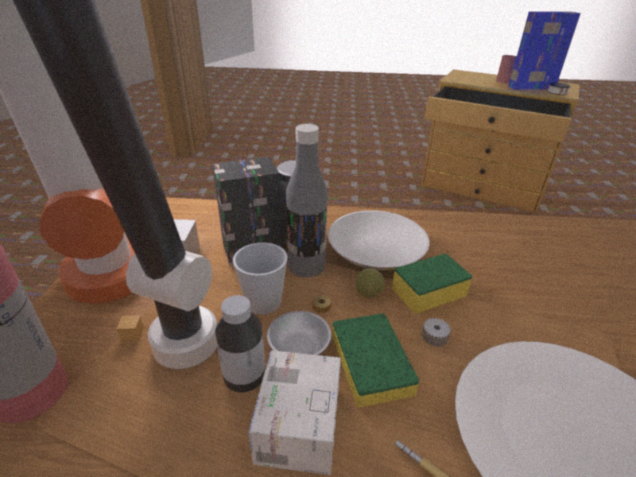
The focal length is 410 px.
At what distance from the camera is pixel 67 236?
0.537 meters

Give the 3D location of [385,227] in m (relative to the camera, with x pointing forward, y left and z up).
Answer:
(0.753, -0.123, 0.019)

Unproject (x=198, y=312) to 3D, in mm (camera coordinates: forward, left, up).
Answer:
(502, 145, -90)

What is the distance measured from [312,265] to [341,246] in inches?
3.37

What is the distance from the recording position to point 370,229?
754 mm

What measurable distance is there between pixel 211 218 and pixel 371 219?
30.4cm

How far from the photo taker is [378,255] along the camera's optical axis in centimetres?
69.8

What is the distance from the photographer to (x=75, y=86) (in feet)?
0.979

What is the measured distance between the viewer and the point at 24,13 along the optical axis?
0.268 m

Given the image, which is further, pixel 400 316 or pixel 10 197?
pixel 10 197

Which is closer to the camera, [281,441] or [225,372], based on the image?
[281,441]

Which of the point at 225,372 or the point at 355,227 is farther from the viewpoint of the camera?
the point at 355,227

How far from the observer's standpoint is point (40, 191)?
2.171m

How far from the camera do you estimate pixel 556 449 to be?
42.7 cm

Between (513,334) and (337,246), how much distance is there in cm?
29.0

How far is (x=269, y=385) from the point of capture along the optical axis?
420mm

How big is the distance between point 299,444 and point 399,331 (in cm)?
23.0
